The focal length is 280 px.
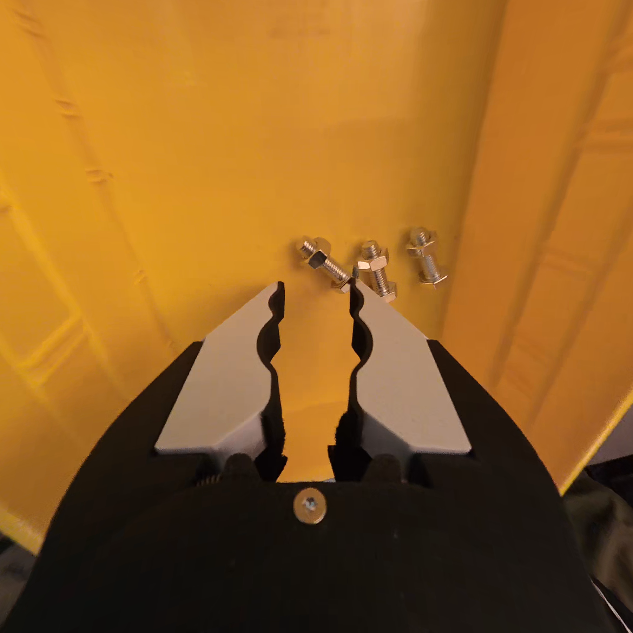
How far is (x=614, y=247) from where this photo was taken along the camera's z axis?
0.333 feet

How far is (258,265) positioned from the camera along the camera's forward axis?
15.7 centimetres

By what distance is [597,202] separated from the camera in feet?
0.339

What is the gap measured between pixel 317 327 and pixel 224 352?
101mm

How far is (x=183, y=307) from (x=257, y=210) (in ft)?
0.227

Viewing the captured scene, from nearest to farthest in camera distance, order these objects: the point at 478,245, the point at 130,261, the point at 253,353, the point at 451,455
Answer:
the point at 451,455 → the point at 253,353 → the point at 130,261 → the point at 478,245

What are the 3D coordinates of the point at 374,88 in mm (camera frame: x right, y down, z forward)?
(26, -103, 124)

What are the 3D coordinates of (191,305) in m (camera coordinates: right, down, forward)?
(-0.071, -0.007, 0.161)

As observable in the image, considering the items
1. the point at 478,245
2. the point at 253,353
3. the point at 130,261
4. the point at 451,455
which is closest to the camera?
the point at 451,455

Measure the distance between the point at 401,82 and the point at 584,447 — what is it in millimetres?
187

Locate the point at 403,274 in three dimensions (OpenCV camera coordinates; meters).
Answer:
(0.055, -0.027, 0.178)

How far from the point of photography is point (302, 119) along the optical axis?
0.125 m

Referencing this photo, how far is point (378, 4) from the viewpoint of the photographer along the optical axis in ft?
0.359

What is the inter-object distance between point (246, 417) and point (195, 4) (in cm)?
14.5

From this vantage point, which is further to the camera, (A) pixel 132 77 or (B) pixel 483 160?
(B) pixel 483 160

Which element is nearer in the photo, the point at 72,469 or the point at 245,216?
the point at 72,469

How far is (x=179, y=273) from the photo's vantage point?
15.1cm

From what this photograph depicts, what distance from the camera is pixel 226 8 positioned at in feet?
0.336

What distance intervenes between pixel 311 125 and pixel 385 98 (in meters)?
0.037

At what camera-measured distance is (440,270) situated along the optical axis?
0.553 feet

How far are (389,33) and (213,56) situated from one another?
7.3cm

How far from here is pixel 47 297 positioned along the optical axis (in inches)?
3.58

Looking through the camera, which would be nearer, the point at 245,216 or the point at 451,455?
the point at 451,455
